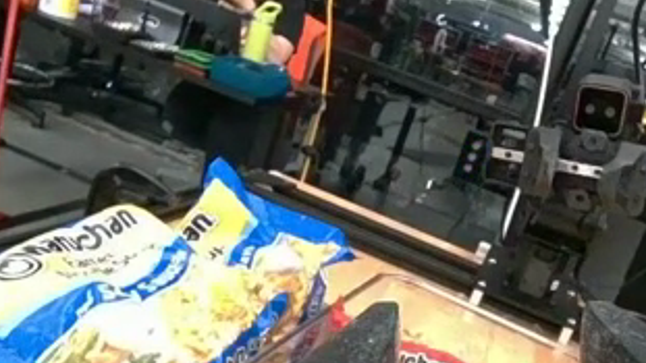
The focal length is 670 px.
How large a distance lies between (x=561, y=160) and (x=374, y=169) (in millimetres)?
3145

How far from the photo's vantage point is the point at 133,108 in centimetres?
380.5

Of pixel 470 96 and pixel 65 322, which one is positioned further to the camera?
pixel 470 96

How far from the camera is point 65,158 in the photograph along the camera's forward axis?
330.5 cm

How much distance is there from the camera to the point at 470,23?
347.4 centimetres

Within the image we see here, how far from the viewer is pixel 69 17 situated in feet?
7.443

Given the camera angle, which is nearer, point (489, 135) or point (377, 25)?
point (489, 135)

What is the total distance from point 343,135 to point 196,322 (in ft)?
11.294

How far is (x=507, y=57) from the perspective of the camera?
3443mm

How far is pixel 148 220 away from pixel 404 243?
0.482 meters

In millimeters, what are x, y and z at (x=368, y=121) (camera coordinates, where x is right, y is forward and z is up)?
(260, 3691, 327)

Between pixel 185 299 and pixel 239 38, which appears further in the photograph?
pixel 239 38

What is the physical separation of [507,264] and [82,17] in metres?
1.909

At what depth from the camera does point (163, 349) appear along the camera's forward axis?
11.26 inches

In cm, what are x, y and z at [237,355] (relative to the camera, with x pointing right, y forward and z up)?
(-3.8, 31.5, -8.0)

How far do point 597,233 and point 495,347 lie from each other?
6.84 inches

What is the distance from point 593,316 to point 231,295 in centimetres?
26.6

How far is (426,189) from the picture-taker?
3.650 meters

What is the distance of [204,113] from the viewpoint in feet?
8.265

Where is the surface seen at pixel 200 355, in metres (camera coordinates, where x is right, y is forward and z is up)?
(-0.051, 0.296, -0.075)

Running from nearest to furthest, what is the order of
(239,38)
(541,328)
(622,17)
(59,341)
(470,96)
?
(59,341), (541,328), (622,17), (239,38), (470,96)

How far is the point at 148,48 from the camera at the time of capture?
2.141m

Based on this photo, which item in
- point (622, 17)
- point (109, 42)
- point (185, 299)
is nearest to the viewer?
point (185, 299)
